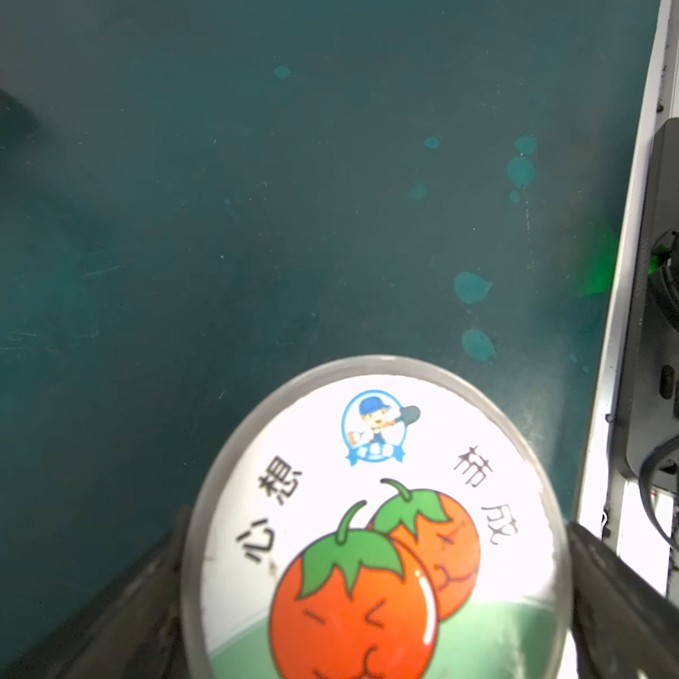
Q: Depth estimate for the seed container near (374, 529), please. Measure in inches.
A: 3.2 inches
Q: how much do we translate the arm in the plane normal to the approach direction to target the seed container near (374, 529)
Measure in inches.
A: left: 0.1 inches, then up: 0.6 inches
